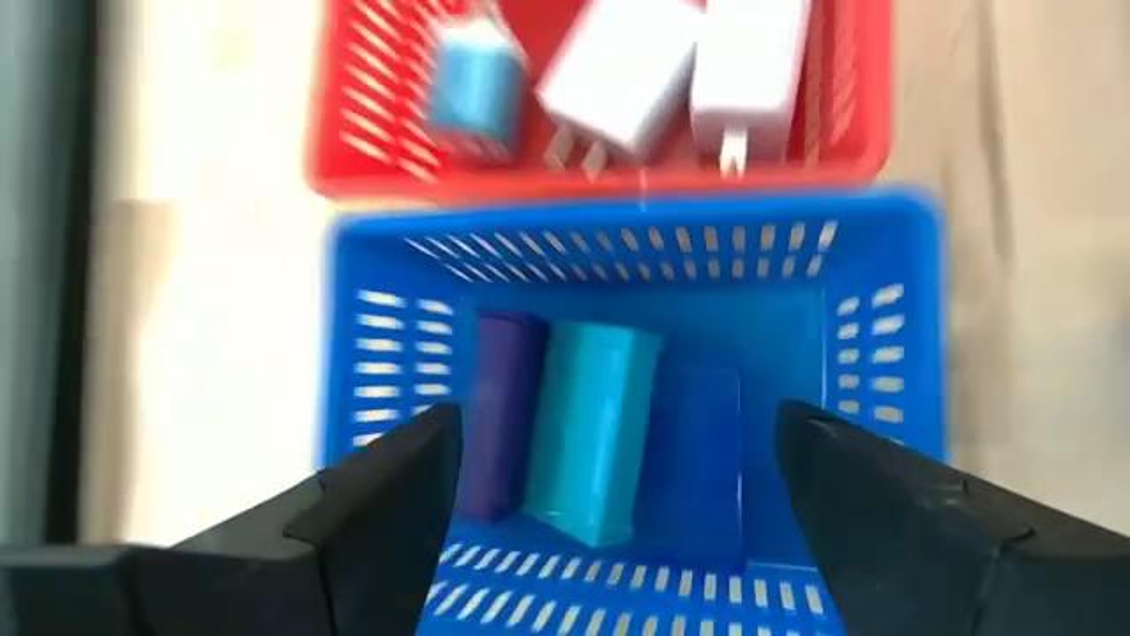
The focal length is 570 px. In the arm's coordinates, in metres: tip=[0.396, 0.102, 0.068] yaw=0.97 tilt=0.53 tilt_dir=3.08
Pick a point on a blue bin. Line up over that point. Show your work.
Blue bin: at (779, 283)
Spot straight below the gripper: (671, 405)
Error right in the image ≈ 0.034 m
Error up in the image ≈ 0.038 m
Image right, in the arm's axes = (cos(yaw), sin(yaw)) = (cos(0.97), sin(0.97)) = (0.565, 0.825)
Image up, in the arm's axes = (-sin(yaw), cos(yaw)) = (-0.825, 0.565)
Move = error right · image right + error up · image up = 0.034 · (0.565, 0.825) + 0.038 · (-0.825, 0.565) = (-0.012, 0.050) m
Target = tip + move = (0.396, 0.102) + (-0.012, 0.050) = (0.384, 0.152) m
Length of the move = √((-0.012)² + 0.050²) = 0.051 m
Already lined up (within 0.02 m)? 0.051 ≥ 0.02, so no
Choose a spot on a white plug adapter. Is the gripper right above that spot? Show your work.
White plug adapter: at (754, 29)
Spot straight below the gripper: (671, 405)
Error right in the image ≈ 0.028 m
Error up in the image ≈ 0.098 m
Image right, in the arm's axes = (cos(yaw), sin(yaw)) = (cos(0.97), sin(0.97)) = (0.565, 0.825)
Image up, in the arm's axes = (-sin(yaw), cos(yaw)) = (-0.825, 0.565)
Move = error right · image right + error up · image up = 0.028 · (0.565, 0.825) + 0.098 · (-0.825, 0.565) = (-0.065, 0.078) m
Target = tip + move = (0.396, 0.102) + (-0.065, 0.078) = (0.331, 0.180) m
Length of the move = √((-0.065)² + 0.078²) = 0.102 m
Lined up (within 0.02 m)? 0.102 ≥ 0.02, so no
